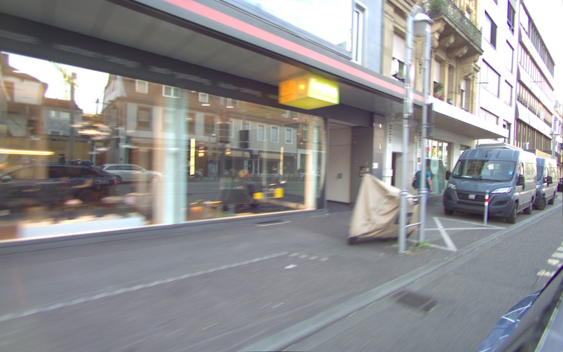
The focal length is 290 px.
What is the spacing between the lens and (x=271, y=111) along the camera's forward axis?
351 inches

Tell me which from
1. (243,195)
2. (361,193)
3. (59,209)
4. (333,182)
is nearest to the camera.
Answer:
(361,193)

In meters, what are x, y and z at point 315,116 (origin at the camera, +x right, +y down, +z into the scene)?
(1.14, -1.67, 8.90)

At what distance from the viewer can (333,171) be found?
41.2 feet

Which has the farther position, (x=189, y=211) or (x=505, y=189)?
(x=505, y=189)

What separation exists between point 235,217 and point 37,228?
363cm

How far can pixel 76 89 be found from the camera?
675cm

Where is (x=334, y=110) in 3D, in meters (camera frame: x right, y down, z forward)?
(1.79, -1.89, 9.23)

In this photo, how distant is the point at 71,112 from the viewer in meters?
9.98

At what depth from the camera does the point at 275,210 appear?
8.91 metres

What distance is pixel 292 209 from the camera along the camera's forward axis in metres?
8.34

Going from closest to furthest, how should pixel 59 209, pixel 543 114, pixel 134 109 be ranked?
1. pixel 59 209
2. pixel 134 109
3. pixel 543 114

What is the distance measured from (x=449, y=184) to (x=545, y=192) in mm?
6831

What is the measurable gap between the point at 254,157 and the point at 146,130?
10.8m

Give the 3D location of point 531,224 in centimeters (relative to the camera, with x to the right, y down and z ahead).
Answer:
(771, 153, 885)

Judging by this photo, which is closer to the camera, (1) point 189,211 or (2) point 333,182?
(1) point 189,211

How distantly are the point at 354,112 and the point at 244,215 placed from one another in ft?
17.5

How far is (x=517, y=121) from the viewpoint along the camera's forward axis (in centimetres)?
2638

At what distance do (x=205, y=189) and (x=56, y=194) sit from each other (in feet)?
13.1

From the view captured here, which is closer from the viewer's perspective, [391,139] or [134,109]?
[134,109]

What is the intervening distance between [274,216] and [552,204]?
16.0m

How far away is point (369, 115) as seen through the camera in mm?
10502

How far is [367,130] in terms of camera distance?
35.5ft
